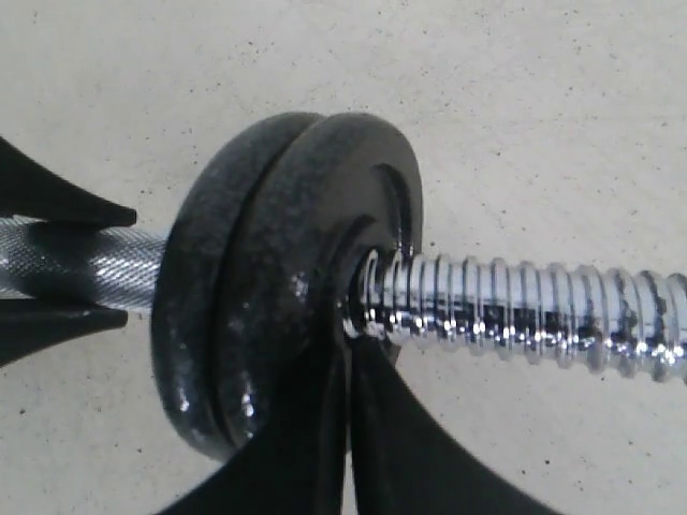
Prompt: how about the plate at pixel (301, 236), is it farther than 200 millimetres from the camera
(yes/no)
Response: No

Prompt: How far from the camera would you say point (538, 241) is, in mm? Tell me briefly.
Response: From the viewpoint of this photo, point (538, 241) is 176 millimetres away.

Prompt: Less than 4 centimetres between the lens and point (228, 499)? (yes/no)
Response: No

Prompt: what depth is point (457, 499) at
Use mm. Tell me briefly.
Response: The range from the camera to point (457, 499) is 61 millimetres.

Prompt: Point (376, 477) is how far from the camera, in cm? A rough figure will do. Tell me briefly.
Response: Seen from the camera, point (376, 477) lies at a depth of 7 centimetres.

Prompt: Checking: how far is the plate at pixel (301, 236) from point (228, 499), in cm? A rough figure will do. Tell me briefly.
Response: The plate at pixel (301, 236) and point (228, 499) sit about 5 centimetres from each other.

